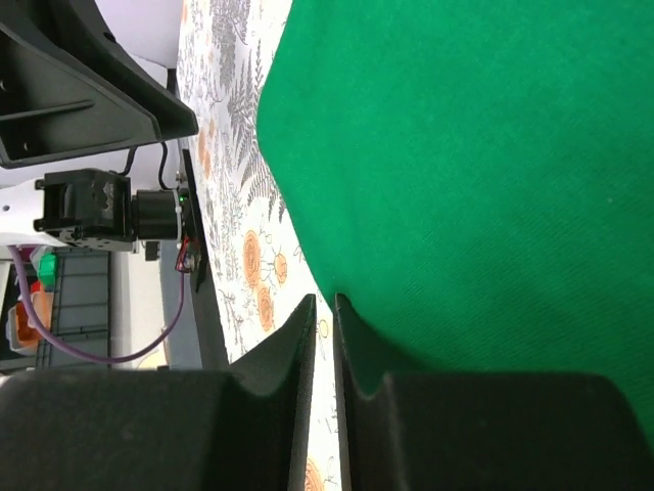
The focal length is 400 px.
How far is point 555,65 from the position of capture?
70 mm

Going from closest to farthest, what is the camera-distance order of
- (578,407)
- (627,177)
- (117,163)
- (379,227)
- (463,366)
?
1. (578,407)
2. (627,177)
3. (463,366)
4. (379,227)
5. (117,163)

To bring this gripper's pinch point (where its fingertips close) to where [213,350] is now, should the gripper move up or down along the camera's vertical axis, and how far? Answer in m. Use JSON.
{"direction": "down", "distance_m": 0.081}

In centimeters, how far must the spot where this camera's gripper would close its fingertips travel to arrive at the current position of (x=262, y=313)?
11.7

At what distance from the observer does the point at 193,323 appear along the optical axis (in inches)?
20.04

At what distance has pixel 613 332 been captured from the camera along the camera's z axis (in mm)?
63

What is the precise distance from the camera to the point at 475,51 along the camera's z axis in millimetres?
85

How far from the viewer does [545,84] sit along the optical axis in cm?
7.2

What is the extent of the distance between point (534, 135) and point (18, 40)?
226 mm

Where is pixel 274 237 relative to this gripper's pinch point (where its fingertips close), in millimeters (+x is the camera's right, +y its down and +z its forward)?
(-29, -26, 83)

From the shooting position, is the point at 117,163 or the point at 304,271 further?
the point at 117,163

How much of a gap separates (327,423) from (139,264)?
2.917 metres

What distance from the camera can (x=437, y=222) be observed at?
9.4cm

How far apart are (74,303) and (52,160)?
2.741 meters

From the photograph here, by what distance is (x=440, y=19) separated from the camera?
94 millimetres

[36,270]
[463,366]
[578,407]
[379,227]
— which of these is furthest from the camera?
[36,270]

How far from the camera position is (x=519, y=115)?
0.076 m

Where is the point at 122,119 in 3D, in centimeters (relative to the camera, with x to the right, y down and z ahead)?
(-10.0, -6.4, 19.3)

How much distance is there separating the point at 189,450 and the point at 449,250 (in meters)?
0.072

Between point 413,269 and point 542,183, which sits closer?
point 542,183

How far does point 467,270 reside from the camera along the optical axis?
0.284 ft

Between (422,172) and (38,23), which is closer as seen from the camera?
(422,172)

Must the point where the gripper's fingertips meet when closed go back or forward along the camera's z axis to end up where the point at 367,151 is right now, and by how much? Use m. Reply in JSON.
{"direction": "back", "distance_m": 0.028}

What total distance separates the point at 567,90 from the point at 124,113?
0.625 feet

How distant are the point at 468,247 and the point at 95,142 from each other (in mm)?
195

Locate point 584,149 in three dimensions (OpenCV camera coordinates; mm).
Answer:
(43, -17, 66)

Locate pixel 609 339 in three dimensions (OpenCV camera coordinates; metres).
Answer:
(0.045, 0.014, 0.063)
